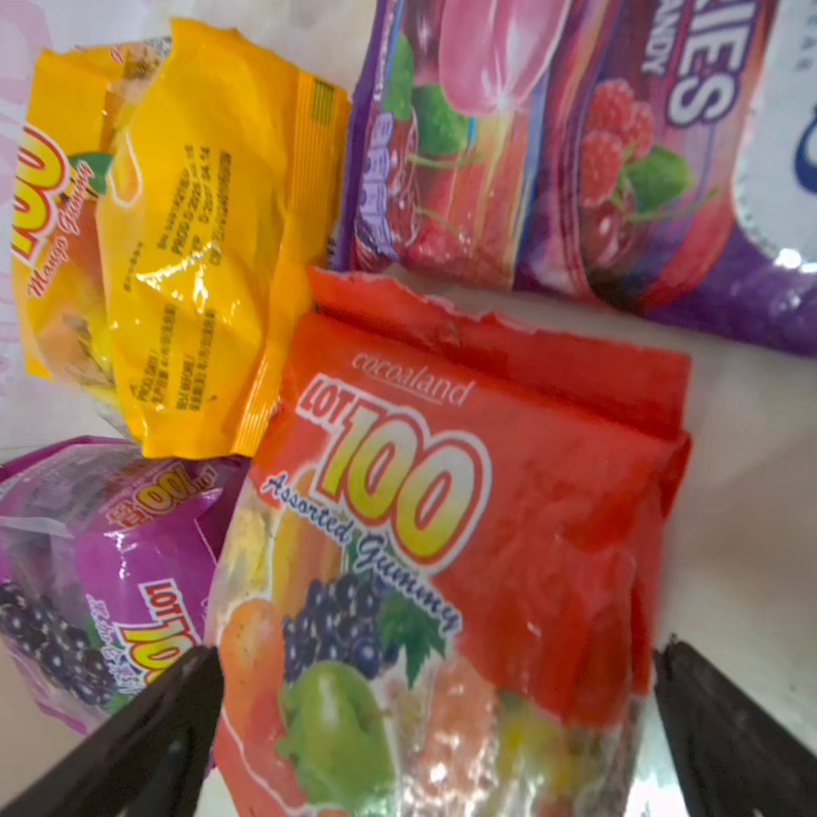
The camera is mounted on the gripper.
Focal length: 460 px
Name the side of the red snack packet @ column 432, row 605 where the purple packet @ column 87, row 529 is, left or right. -> Left
With pixel x growing to the right, is the x of the yellow packet @ column 218, row 205 minus the x of the red snack packet @ column 432, row 605 negative or positive? -> Negative
Someone named the side of the yellow packet @ column 218, row 205 that the purple packet @ column 87, row 529 is on and got it right. Which side did they name, left or right? -> Left
